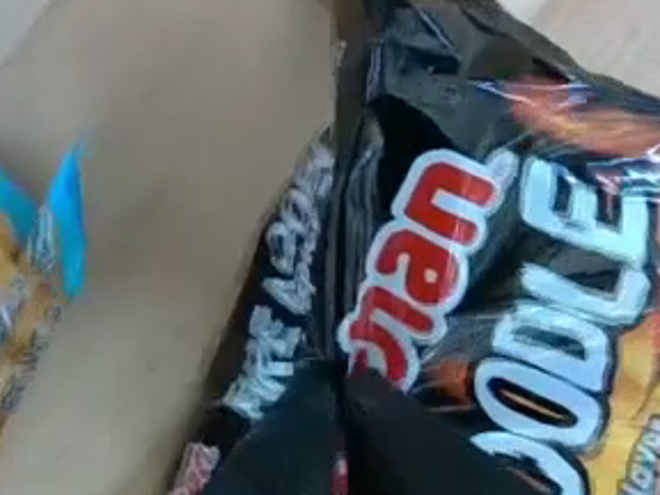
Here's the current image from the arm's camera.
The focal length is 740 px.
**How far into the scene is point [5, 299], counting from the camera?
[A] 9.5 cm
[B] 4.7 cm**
[A] 9.5 cm

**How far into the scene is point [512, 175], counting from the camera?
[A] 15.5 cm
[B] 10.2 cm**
[B] 10.2 cm

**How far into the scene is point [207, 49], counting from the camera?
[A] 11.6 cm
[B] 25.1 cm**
[A] 11.6 cm

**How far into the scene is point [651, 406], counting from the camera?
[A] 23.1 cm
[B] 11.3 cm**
[B] 11.3 cm

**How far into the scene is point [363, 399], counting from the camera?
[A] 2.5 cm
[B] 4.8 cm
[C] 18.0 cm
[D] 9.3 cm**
[D] 9.3 cm

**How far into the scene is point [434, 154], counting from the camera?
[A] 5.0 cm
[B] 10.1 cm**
[B] 10.1 cm

